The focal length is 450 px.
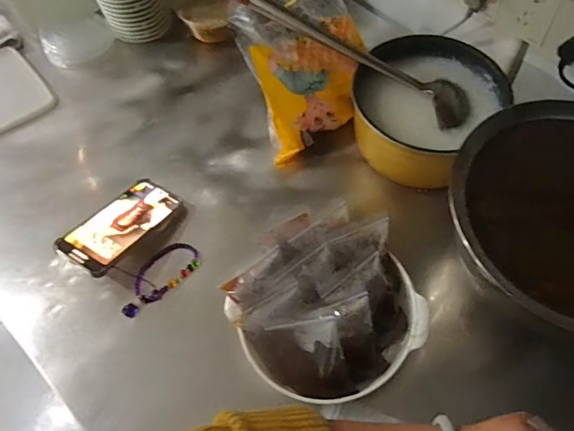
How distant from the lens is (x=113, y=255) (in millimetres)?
626

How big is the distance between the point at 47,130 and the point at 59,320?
1.101ft

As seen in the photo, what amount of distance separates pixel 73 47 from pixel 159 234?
42.6 cm

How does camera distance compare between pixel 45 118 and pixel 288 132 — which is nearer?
pixel 288 132

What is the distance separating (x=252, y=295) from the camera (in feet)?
1.841

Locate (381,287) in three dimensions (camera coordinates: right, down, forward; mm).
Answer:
(120, 90, 556)

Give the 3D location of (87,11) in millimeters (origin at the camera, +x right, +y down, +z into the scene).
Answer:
(-337, -351, 853)

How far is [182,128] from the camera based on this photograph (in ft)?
2.600

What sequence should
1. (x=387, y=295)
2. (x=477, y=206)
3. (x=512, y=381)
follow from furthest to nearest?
(x=512, y=381) → (x=387, y=295) → (x=477, y=206)

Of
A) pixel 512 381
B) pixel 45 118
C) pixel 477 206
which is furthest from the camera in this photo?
pixel 45 118

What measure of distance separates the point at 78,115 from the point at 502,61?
0.738 m

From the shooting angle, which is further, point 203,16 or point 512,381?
point 203,16

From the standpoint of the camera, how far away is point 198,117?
31.58 inches

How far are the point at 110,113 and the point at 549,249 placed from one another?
728mm

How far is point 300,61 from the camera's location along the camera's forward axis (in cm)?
66.8

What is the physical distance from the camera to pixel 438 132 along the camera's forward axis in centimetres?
62.0

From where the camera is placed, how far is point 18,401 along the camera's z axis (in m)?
1.347

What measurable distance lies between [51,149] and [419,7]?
2.222 ft

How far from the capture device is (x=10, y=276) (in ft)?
2.175

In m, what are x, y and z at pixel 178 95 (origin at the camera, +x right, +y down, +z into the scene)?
(-0.182, -0.208, 0.830)

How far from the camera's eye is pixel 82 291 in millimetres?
637

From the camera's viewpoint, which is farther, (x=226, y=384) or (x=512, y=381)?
(x=512, y=381)

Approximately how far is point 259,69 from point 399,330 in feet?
1.324
